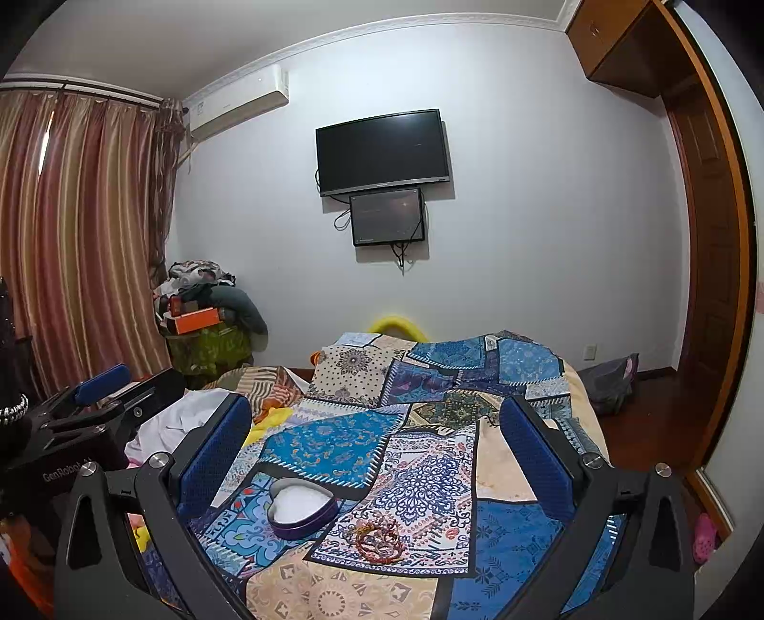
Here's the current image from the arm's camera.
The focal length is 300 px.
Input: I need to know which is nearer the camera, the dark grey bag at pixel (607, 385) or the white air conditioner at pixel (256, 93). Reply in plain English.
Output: Comparing the dark grey bag at pixel (607, 385) and the white air conditioner at pixel (256, 93), the smaller distance from the camera belongs to the dark grey bag.
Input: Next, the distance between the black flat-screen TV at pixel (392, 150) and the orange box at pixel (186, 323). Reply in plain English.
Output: The vector from the black flat-screen TV at pixel (392, 150) to the orange box at pixel (186, 323) has a length of 151 cm.
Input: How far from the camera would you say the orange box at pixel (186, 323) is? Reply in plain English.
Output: The orange box at pixel (186, 323) appears at a camera distance of 147 cm.
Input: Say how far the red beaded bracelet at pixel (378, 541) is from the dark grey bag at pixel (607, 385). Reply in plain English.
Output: Measured point to point, the red beaded bracelet at pixel (378, 541) and the dark grey bag at pixel (607, 385) are 160 cm apart.
